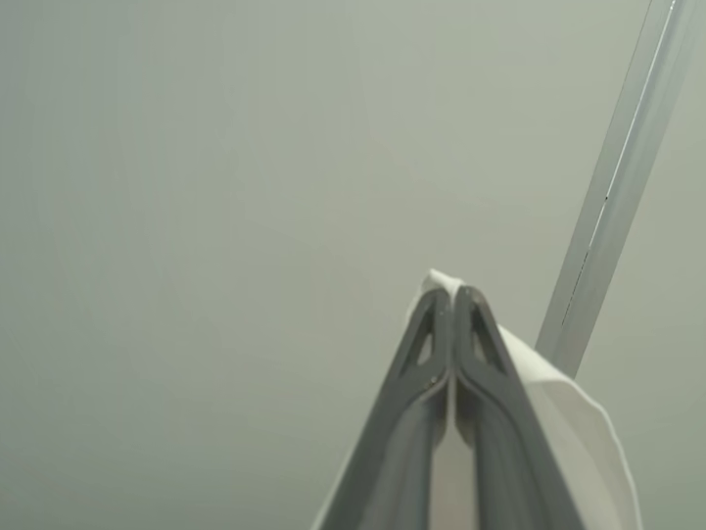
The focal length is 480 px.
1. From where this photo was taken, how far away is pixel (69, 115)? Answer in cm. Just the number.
49.5
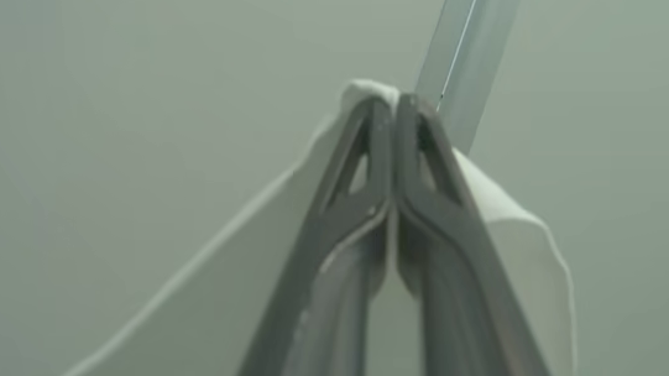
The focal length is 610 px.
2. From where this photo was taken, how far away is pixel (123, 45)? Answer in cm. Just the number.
40.9
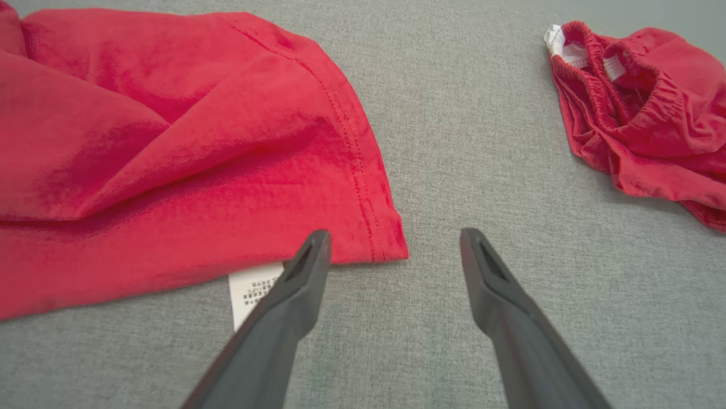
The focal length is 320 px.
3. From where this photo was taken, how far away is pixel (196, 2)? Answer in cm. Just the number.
25.1
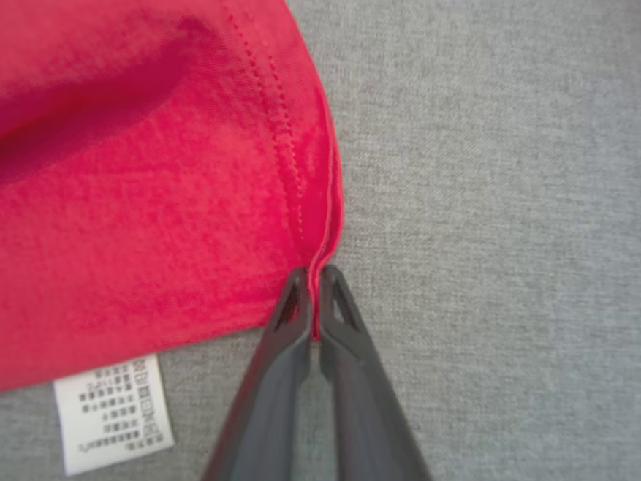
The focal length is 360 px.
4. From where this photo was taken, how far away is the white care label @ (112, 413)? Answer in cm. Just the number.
8.5
